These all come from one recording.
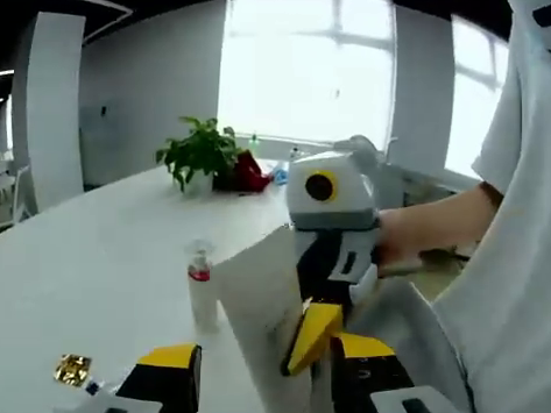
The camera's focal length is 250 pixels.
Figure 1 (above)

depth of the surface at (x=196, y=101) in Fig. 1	245.5 centimeters
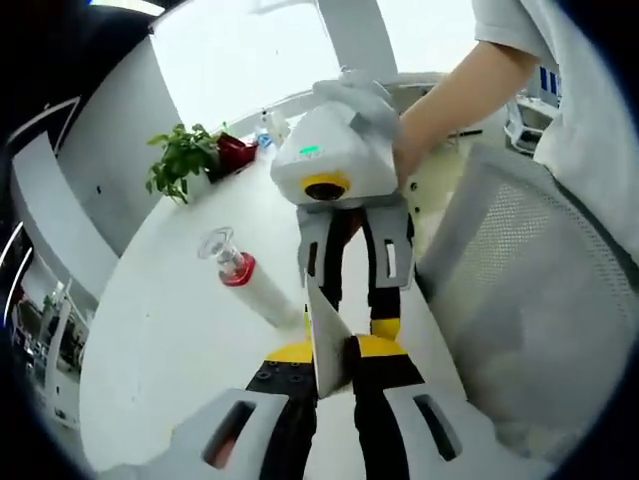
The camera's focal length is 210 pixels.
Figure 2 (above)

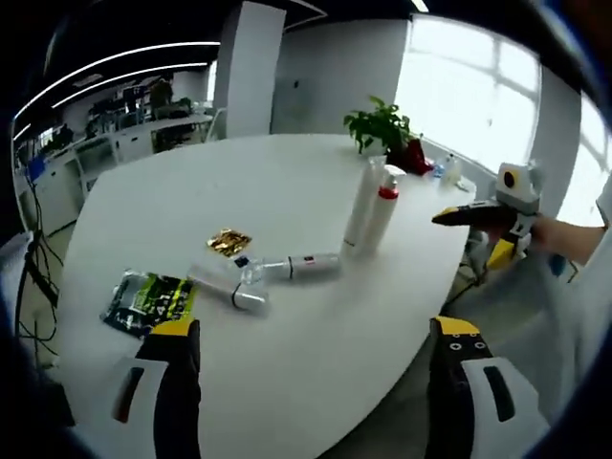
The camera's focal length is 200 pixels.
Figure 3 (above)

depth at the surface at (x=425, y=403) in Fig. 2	4.7 centimeters
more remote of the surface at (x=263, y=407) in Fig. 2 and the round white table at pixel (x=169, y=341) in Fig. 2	the round white table at pixel (x=169, y=341) in Fig. 2
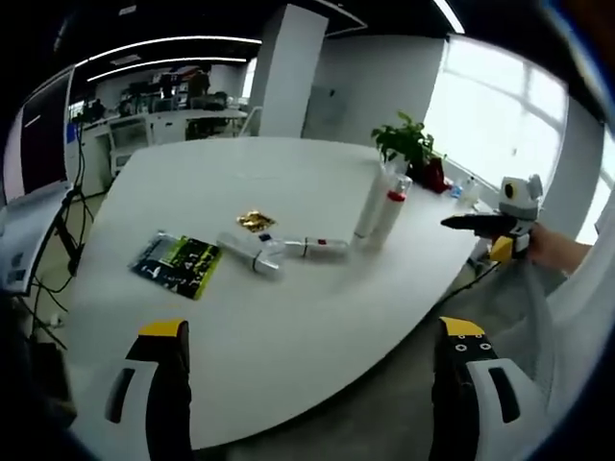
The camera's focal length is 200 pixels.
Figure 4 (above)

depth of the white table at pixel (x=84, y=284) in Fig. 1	43.3 centimeters
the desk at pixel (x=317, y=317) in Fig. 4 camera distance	27.7 centimeters
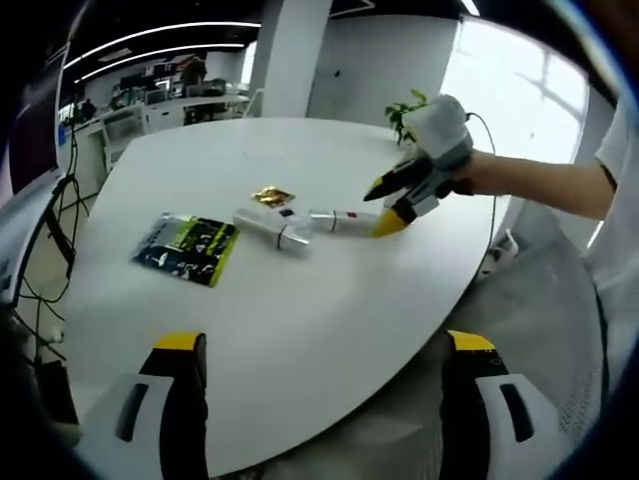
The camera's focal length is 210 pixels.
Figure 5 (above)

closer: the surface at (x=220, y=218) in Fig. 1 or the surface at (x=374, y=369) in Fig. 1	the surface at (x=374, y=369) in Fig. 1
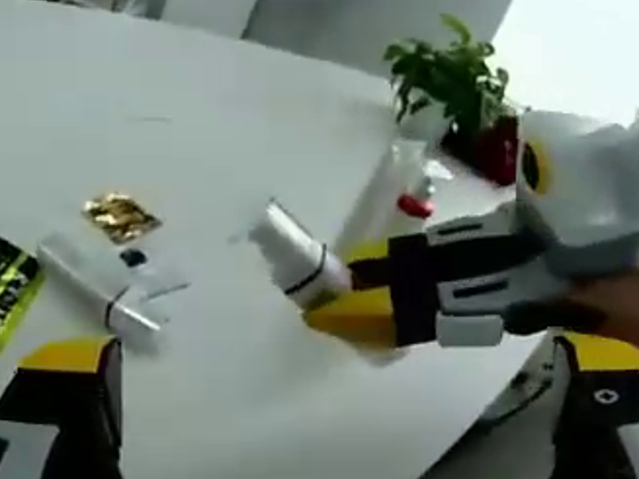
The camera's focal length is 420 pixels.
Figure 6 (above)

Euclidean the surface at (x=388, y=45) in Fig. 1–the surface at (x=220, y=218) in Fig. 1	236.9 centimeters
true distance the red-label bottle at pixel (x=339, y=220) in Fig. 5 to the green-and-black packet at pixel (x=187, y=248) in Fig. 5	23.8 centimeters
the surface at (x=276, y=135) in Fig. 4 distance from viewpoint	284.9 centimeters
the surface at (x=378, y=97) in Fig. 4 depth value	239.4 centimeters
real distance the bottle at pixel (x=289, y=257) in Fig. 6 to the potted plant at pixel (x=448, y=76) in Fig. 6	96.4 centimeters
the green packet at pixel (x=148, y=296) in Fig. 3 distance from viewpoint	22.0 centimeters
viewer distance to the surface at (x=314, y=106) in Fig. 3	282.6 centimeters
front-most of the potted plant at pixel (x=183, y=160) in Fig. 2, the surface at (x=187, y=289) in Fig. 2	the surface at (x=187, y=289) in Fig. 2
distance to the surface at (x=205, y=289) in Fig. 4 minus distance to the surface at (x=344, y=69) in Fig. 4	-235.9 centimeters
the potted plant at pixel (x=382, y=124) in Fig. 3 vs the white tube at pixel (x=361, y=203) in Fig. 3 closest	the white tube
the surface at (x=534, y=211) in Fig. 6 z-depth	18.9 centimeters
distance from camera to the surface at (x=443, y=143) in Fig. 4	196.9 centimeters
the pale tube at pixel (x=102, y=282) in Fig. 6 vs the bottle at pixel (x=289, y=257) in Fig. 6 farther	the pale tube
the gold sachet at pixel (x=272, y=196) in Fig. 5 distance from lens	39.8 centimeters
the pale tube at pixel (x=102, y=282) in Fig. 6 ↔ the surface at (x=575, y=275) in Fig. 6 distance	31.4 centimeters
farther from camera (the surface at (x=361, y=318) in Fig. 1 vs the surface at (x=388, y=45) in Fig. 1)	the surface at (x=388, y=45) in Fig. 1
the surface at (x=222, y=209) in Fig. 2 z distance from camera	63.3 centimeters
